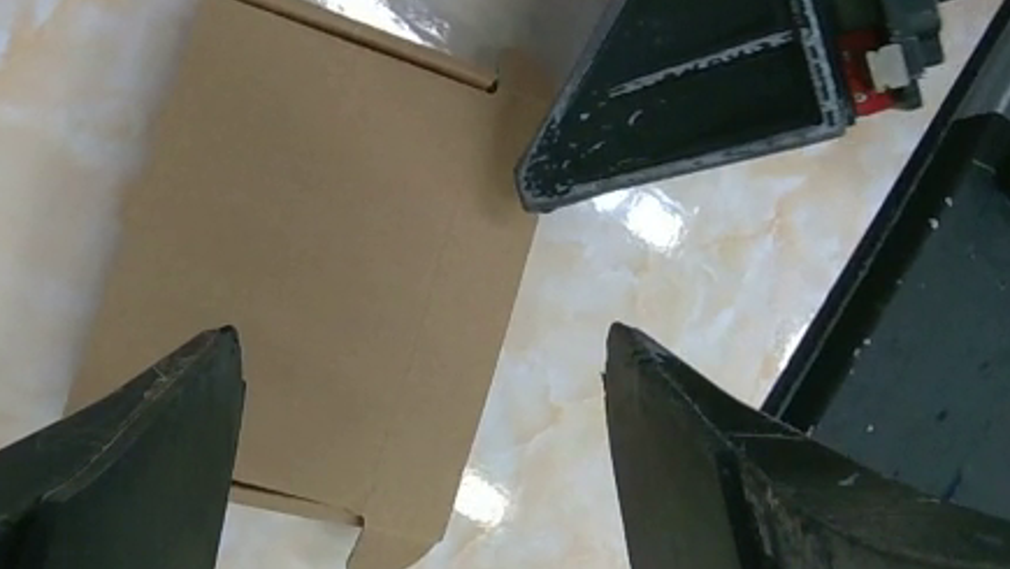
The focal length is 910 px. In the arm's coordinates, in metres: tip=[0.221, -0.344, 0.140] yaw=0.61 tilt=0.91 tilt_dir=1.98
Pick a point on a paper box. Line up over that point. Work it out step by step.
Paper box: pixel (321, 270)
Spot straight below the gripper: (330, 312)
Error right in the picture: about -0.003 m
Error up in the picture: about 0.012 m
Picture right, in the arm's axes = (cos(yaw), sin(yaw)) = (cos(0.61), sin(0.61)) = (0.820, 0.573)
Picture up, in the arm's axes = (-sin(yaw), cos(yaw)) = (-0.573, 0.820)
Move = error right * picture right + error up * picture up = -0.003 * (0.820, 0.573) + 0.012 * (-0.573, 0.820) = (-0.009, 0.008) m
New position = tip + move = (0.221, -0.344) + (-0.009, 0.008) = (0.212, -0.336) m
Length of the move = sqrt((-0.009)^2 + 0.008^2) = 0.012 m
Lined up already (within 0.02 m)? 0.012 < 0.02, so yes
